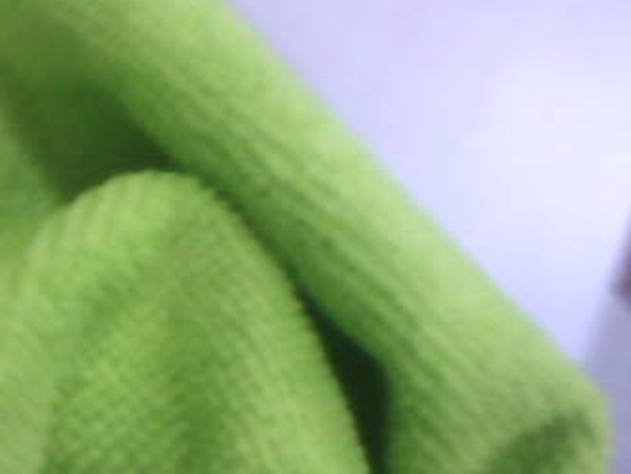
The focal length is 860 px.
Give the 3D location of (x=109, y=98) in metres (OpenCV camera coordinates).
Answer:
(-0.024, -0.016, 0.101)

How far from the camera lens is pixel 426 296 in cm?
9.5

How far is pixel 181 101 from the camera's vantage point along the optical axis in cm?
9.6

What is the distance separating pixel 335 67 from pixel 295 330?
0.07 m

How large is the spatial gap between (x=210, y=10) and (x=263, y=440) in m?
0.05

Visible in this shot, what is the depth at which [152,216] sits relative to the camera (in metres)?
0.10

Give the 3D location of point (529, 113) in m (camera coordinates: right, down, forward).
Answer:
(0.045, -0.026, 0.187)

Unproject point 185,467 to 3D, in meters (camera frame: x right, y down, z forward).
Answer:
(-0.014, 0.024, 0.089)

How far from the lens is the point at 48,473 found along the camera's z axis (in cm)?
8.8

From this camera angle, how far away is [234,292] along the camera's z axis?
9.5cm

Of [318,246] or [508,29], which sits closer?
[318,246]

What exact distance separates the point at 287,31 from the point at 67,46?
0.06 metres

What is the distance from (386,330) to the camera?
0.310 feet

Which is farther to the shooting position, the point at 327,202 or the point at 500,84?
the point at 500,84

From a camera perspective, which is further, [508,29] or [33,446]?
[508,29]

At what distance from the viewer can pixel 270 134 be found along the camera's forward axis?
9.6cm

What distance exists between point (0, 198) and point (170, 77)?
0.093 feet

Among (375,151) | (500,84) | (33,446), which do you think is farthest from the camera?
(500,84)

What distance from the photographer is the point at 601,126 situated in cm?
20.1

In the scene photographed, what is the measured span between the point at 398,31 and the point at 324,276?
8.7 cm

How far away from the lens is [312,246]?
9.5 cm

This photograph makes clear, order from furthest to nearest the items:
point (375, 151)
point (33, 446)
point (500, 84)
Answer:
point (500, 84), point (375, 151), point (33, 446)

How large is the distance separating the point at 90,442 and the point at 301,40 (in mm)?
88
